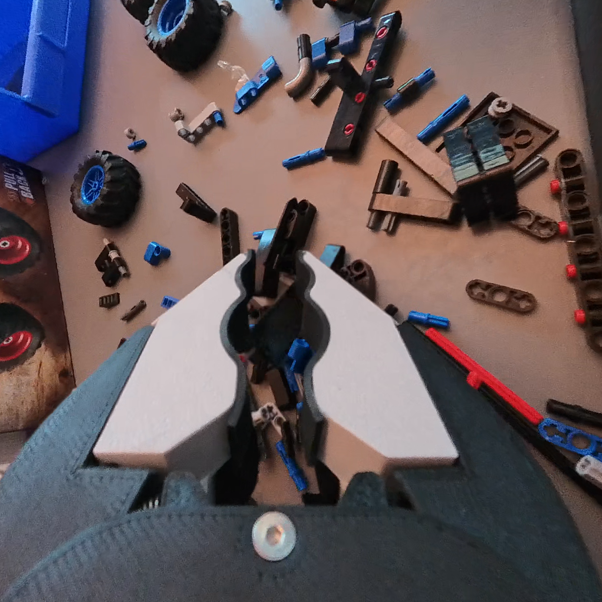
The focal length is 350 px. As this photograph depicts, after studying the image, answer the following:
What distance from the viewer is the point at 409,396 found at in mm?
77

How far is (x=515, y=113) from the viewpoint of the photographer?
147 mm

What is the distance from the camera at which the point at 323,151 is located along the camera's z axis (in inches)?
7.24

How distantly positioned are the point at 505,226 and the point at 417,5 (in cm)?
12.1

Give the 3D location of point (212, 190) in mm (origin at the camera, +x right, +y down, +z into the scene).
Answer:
(-59, -72, 223)

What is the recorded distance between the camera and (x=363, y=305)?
0.339 ft

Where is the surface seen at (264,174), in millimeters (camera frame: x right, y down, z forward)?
(-23, -75, 205)

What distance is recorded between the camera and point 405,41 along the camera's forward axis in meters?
0.174

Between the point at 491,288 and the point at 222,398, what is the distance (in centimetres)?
11.6

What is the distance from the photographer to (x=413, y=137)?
160 mm

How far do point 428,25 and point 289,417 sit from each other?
20.2 centimetres

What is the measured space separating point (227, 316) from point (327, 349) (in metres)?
0.029

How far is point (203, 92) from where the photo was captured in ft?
0.787

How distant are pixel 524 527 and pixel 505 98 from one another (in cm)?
15.4

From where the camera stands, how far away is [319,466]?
0.543 feet

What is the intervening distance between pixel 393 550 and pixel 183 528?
0.029 meters

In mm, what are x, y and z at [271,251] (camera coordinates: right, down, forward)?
(-16, -25, 174)

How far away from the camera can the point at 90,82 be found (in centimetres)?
31.5
